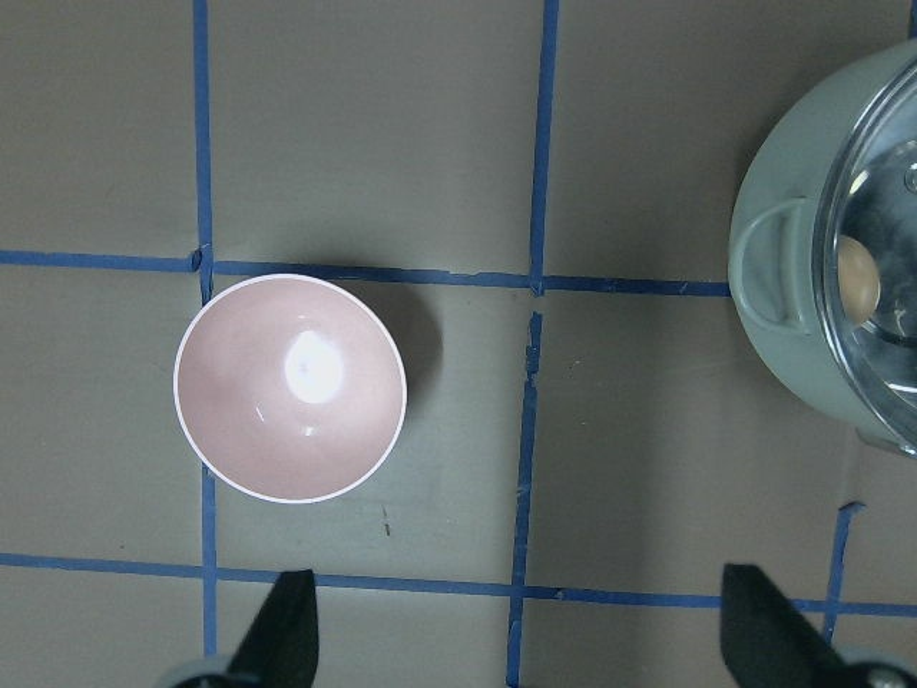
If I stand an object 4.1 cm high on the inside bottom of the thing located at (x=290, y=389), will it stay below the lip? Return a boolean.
true
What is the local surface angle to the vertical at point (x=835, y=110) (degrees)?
4
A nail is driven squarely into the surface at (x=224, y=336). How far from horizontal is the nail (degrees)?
23
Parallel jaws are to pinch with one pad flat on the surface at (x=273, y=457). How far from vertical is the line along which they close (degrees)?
73
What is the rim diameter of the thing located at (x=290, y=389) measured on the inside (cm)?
13.8
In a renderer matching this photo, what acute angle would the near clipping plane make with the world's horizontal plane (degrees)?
9
